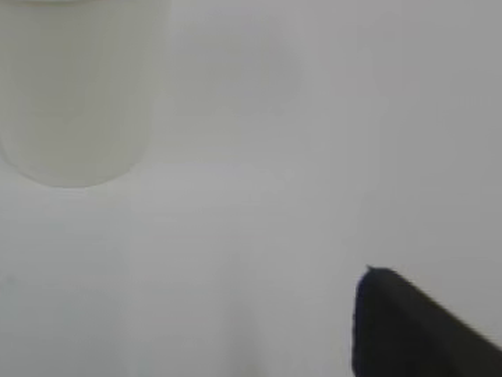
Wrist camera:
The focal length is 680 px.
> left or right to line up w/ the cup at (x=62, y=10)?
left
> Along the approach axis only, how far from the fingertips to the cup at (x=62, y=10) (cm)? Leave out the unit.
6.9
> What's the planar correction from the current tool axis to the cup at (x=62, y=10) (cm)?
2.5 to the left, 4.2 up
